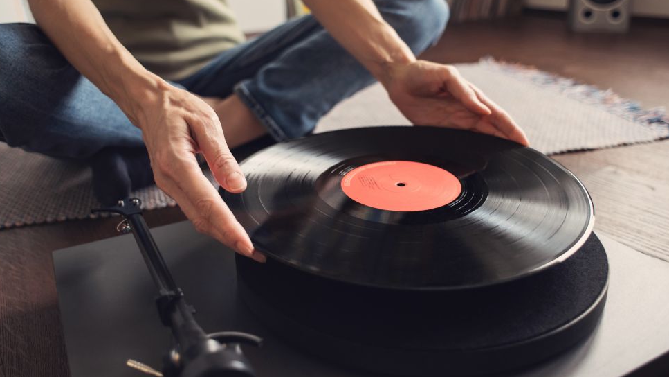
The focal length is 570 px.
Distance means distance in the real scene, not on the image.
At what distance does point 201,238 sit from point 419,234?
295 mm

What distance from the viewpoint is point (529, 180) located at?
690 mm

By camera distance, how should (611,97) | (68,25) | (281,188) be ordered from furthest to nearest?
(611,97) → (68,25) → (281,188)

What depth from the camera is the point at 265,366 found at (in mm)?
500

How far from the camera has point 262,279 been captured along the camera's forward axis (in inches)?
22.4

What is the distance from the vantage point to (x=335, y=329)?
0.50 meters

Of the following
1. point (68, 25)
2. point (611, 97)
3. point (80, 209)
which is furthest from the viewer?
point (611, 97)

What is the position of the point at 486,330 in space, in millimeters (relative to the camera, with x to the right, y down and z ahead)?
(133, 125, 496)

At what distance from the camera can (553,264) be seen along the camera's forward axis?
0.51 m

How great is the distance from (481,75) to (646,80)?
538 mm

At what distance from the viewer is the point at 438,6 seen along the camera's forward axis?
1.43 metres

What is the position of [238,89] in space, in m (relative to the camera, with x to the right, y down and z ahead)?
(-0.21, -0.22, 1.26)

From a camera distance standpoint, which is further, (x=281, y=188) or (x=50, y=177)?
(x=50, y=177)

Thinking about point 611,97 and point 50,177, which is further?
point 611,97

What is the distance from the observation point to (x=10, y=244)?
993mm

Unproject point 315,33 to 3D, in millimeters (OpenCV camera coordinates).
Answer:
(-45, -372, 1364)

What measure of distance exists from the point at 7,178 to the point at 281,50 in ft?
2.32

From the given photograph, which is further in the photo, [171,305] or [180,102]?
[180,102]

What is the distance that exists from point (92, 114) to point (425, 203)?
2.36 feet

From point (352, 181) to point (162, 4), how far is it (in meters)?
0.89

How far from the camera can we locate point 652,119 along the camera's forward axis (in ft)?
4.95

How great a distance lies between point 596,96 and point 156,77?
1453 mm

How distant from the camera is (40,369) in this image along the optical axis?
2.15 ft
